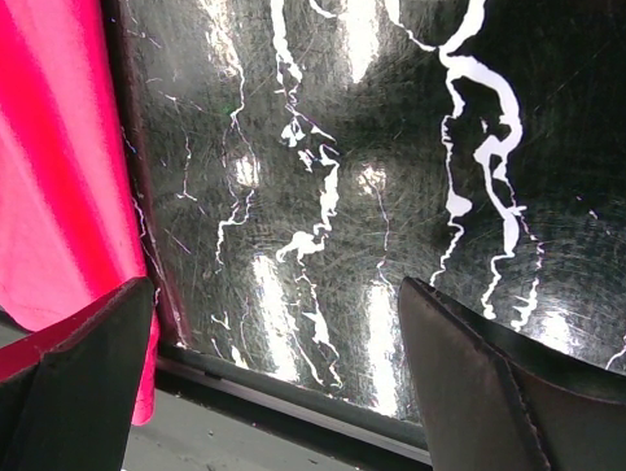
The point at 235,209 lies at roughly 18.6 cm from the camera.
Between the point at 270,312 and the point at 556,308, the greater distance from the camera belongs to the point at 270,312.
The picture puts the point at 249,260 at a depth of 19.7 cm.
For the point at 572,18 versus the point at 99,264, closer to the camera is the point at 572,18.
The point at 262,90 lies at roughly 15.4 cm from the camera.
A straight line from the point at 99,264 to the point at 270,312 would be 8.2 cm long.
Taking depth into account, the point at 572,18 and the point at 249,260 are 13.1 cm apart.
